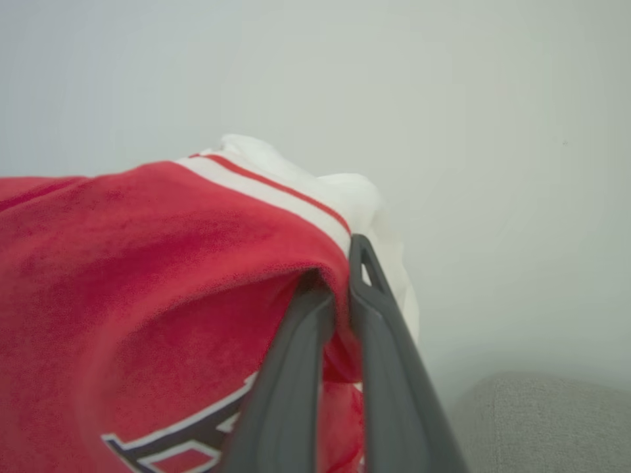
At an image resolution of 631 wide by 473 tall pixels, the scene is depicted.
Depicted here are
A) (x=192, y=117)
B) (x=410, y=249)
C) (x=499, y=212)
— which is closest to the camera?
(x=499, y=212)

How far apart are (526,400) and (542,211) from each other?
0.759ft

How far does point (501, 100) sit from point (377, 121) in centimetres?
15.7

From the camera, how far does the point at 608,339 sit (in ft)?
1.415

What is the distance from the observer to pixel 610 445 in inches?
11.27

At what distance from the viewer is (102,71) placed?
2.130ft

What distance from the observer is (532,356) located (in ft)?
1.613

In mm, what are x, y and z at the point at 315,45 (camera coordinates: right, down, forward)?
(1, -270, 454)

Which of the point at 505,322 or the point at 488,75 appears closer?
the point at 488,75

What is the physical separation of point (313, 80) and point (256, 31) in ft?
0.380

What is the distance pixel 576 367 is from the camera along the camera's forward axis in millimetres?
467

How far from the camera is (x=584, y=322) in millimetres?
438

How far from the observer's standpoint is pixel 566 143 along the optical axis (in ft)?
1.217

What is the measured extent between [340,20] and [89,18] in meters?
0.508

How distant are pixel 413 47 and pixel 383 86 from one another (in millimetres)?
58

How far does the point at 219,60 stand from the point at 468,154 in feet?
1.368

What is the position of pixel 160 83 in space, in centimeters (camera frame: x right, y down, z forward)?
(-28.6, -28.3, 59.9)

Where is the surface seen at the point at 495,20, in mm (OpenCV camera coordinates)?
(206, -247, 355)

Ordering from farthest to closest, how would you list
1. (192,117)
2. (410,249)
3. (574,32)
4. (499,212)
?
(192,117) > (410,249) > (499,212) > (574,32)

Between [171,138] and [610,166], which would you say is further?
[171,138]

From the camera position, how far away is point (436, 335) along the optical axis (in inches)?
21.69

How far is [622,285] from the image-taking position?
15.72 inches
